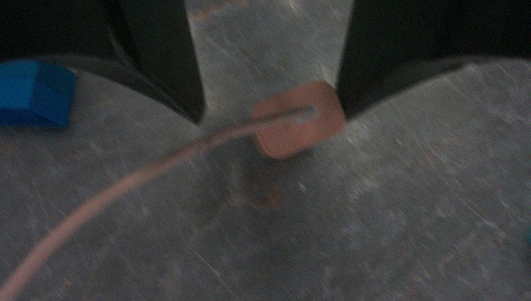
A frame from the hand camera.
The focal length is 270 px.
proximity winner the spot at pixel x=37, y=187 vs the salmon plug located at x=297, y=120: salmon plug located at x=297, y=120
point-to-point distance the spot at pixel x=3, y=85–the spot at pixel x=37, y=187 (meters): 0.064
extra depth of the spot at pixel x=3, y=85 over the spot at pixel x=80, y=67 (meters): 0.082
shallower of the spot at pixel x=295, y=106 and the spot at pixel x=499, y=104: spot at pixel x=295, y=106
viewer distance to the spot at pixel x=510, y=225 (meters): 0.167
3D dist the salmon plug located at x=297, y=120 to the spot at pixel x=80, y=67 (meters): 0.085
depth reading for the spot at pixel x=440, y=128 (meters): 0.184
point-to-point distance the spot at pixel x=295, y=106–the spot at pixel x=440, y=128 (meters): 0.118
